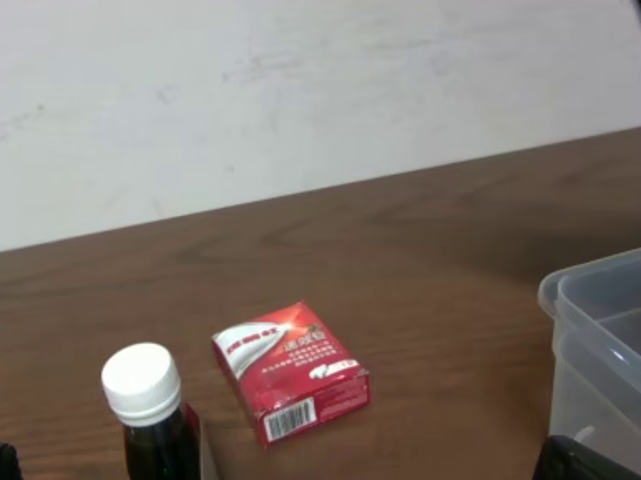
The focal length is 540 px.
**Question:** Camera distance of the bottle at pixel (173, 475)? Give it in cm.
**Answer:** ~23.1 cm

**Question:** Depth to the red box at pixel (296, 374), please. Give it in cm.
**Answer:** ~31.6 cm

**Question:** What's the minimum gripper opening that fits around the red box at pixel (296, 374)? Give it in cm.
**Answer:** ~6.9 cm

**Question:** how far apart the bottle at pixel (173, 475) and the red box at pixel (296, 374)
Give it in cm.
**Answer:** ~10.7 cm

